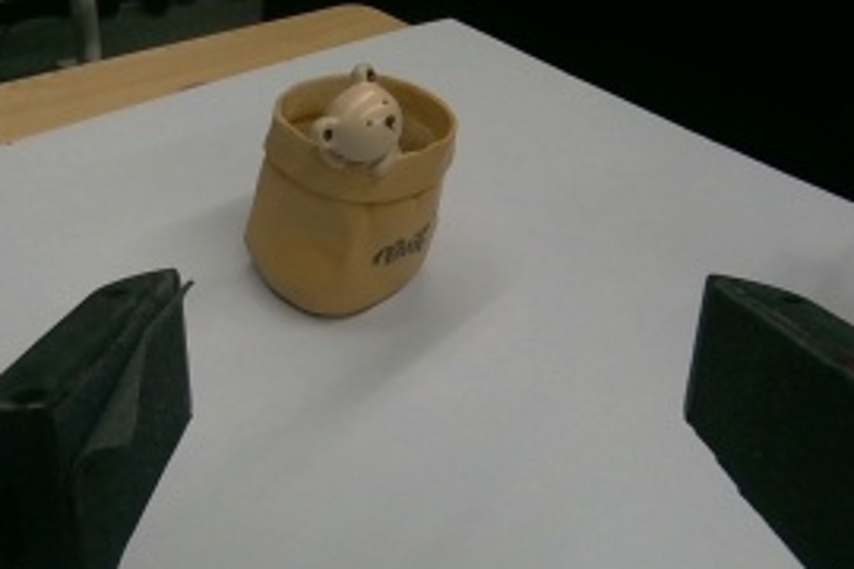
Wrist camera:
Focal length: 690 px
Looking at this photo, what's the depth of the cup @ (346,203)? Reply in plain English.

The cup @ (346,203) has a depth from the camera of 25.9cm.

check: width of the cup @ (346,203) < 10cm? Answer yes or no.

Yes.

